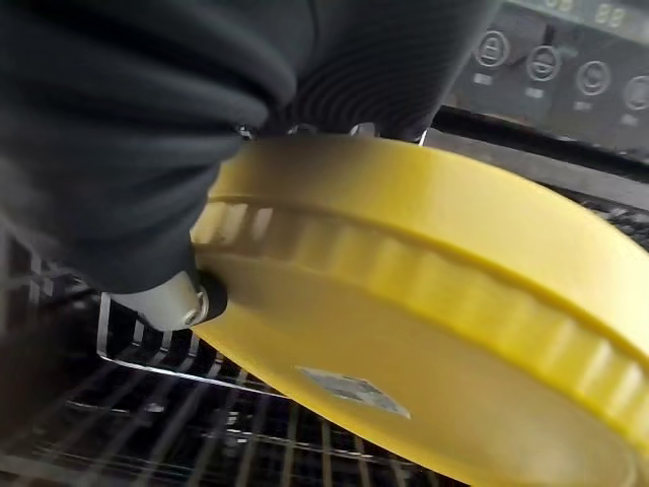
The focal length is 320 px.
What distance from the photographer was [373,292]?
7.6 centimetres

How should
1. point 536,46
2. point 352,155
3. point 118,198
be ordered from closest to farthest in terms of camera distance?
point 118,198
point 352,155
point 536,46

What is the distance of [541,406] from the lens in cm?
7.9

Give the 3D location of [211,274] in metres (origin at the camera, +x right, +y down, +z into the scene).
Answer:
(-0.032, 0.005, 0.104)

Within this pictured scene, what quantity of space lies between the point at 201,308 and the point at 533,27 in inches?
9.00

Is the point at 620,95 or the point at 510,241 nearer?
the point at 510,241

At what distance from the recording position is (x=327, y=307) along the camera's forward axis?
0.295 ft

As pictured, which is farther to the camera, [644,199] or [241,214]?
[644,199]

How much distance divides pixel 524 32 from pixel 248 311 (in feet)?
0.702

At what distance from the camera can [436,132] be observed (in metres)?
0.202

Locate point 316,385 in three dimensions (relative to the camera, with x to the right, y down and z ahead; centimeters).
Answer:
(0.4, 6.7, 17.2)

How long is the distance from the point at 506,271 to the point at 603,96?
0.665ft

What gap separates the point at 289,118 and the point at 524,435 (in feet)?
0.385

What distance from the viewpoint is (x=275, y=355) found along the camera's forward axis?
154 millimetres

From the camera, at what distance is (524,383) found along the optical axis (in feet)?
0.243

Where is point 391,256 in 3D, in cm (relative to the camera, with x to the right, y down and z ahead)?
(1.9, -0.1, 7.5)

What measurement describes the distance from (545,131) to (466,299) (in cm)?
18.7

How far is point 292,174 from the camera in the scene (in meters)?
0.085

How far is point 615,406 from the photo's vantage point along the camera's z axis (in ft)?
0.231

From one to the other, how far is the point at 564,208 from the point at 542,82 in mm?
163

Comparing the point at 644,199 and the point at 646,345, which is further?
the point at 644,199

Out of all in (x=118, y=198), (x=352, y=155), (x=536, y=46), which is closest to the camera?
(x=118, y=198)

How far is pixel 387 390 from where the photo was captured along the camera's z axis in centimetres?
13.0
